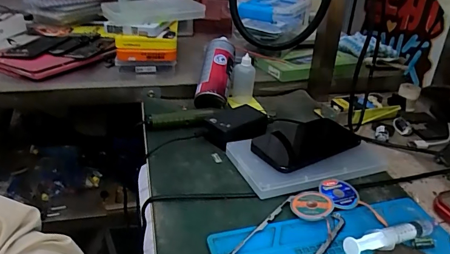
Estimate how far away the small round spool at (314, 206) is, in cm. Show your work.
Edge pixels: (290, 206), (334, 206)
Physical span ≈ 4.9 cm
Apparent span = 334 - 290 = 44 px
Focal length ≈ 370 px
Depth = focal length × physical span / apparent span = 370 × 4.9 / 44 = 41.2 cm
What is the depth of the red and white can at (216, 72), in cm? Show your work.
Edge pixels: (222, 36), (208, 107)
Physical span ≈ 12.0 cm
Apparent span = √((222 - 208)² + (107 - 36)²) = 72 px
Depth = focal length × physical span / apparent span = 370 × 12.0 / 72 = 61.7 cm
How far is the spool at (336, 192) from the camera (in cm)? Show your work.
Edge pixels: (326, 179), (354, 207)
Physical span ≈ 4.6 cm
Apparent span = √((354 - 326)² + (207 - 179)²) = 40 px
Depth = focal length × physical span / apparent span = 370 × 4.6 / 40 = 42.5 cm
